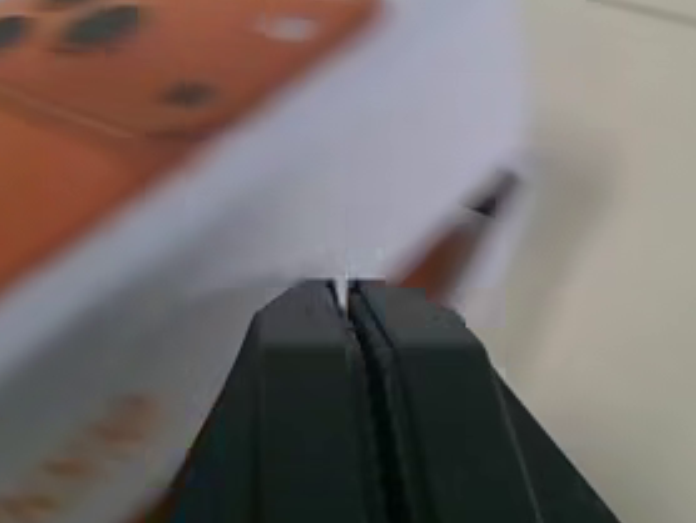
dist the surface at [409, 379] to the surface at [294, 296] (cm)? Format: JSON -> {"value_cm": 1.8}
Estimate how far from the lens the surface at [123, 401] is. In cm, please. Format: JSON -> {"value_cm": 10.1}
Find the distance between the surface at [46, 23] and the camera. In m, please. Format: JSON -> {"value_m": 0.147}
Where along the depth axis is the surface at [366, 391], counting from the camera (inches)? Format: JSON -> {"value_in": 3.0}
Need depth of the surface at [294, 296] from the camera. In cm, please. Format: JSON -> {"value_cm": 8.7}
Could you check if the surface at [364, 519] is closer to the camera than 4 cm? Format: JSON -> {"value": false}
